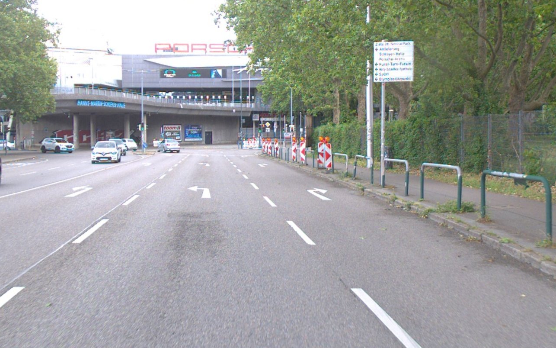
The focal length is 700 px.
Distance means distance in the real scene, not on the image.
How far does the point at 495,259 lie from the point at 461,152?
17.4 m

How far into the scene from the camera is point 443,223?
13425mm

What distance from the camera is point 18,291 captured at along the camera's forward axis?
6.92 meters

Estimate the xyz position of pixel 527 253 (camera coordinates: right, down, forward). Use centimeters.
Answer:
(334, 101, 938)

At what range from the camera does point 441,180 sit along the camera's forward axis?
23.9m

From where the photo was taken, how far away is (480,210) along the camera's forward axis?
12.9 metres

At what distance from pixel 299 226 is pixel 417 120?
19378mm

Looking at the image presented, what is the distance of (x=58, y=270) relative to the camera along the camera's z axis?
26.1ft

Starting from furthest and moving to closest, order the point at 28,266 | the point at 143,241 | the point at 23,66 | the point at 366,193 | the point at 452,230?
the point at 23,66 → the point at 366,193 → the point at 452,230 → the point at 143,241 → the point at 28,266

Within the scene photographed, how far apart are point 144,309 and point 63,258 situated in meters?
2.91

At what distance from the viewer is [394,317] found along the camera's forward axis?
244 inches

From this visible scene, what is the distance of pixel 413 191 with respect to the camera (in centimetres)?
1970

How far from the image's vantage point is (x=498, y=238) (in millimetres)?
10560

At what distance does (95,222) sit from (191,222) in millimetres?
1705

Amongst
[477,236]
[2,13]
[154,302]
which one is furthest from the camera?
[2,13]

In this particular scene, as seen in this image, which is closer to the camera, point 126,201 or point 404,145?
point 126,201

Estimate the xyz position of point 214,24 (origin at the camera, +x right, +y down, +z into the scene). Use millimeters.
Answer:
(-4156, -9347, 45345)

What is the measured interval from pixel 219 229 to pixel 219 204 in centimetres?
455

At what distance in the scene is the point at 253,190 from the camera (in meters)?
21.2

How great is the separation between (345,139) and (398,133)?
47.4ft

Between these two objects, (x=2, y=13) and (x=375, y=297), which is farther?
(x=2, y=13)

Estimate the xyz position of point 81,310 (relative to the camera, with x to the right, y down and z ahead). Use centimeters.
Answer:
(-175, 116, 629)

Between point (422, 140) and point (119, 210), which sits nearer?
point (119, 210)
